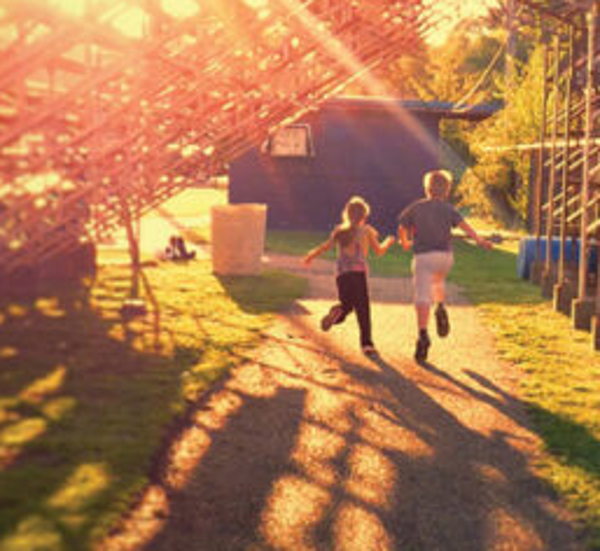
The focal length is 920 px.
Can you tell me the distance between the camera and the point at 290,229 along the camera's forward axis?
2724 cm

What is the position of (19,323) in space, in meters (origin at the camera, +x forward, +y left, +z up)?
(12.30, 3.52, -0.56)

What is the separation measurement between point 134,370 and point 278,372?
149 cm

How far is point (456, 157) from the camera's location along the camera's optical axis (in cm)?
3399

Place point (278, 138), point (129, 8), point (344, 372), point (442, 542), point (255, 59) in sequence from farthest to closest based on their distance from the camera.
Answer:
point (278, 138)
point (255, 59)
point (344, 372)
point (129, 8)
point (442, 542)

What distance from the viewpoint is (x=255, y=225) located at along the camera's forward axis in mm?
17940

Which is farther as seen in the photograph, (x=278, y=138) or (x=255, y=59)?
(x=278, y=138)

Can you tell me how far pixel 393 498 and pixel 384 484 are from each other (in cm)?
28

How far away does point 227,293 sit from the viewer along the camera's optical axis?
51.3ft

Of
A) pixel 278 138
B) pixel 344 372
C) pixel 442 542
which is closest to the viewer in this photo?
pixel 442 542

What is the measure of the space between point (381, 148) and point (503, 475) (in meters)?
20.4

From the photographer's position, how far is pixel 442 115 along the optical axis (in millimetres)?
26911

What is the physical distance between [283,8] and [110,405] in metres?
5.03

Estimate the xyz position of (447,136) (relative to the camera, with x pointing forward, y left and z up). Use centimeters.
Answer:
(3651, -593, 561)

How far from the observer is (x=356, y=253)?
10.6 m

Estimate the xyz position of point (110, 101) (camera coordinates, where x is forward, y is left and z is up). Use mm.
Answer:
(10982, 2209, 2065)

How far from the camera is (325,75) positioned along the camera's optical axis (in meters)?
18.3

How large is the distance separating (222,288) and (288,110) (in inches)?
165

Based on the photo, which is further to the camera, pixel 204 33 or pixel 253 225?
pixel 253 225

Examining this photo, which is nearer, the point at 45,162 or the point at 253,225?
the point at 45,162

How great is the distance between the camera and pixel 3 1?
5.86 metres

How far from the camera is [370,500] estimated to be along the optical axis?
20.8 feet

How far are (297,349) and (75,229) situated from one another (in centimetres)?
505
